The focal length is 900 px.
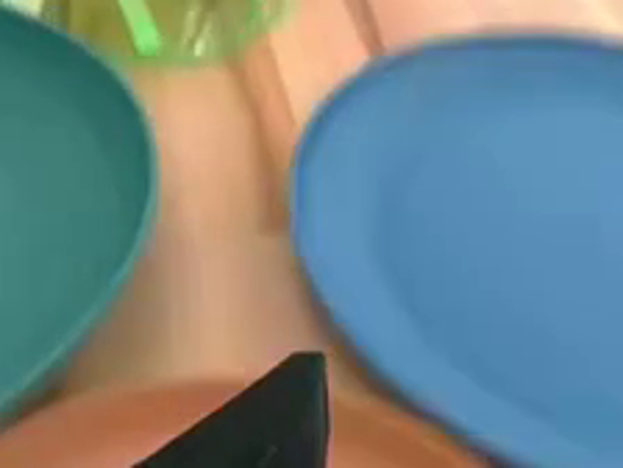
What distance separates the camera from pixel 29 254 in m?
0.316

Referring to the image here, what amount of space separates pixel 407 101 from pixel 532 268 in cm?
10.3

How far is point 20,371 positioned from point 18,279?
0.047 m

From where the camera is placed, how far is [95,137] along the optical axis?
0.344m

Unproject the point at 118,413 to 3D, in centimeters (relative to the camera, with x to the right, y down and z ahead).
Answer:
(-5.2, 4.9, 25.6)

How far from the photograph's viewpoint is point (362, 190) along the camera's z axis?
0.346 m

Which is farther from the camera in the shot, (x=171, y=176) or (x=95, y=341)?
(x=171, y=176)

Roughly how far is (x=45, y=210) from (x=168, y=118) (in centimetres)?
7.8

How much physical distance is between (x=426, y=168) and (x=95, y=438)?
171mm

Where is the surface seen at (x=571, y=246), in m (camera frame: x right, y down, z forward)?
(0.099, 0.005, 0.335)

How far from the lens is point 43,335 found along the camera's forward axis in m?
0.281

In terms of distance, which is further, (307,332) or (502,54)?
(502,54)

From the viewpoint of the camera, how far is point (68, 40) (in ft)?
1.174

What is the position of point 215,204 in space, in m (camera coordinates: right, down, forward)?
(-0.035, -0.011, 0.350)

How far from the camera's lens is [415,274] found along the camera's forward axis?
1.047ft

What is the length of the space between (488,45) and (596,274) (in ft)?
0.468

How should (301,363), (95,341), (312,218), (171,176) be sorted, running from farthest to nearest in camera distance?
(171,176), (312,218), (95,341), (301,363)

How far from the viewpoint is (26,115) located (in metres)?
0.360

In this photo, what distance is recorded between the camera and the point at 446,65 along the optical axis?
1.340 feet

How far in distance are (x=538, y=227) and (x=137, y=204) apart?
0.487 feet

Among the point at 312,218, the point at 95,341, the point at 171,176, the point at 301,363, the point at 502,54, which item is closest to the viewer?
the point at 301,363

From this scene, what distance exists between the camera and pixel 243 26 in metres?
0.444
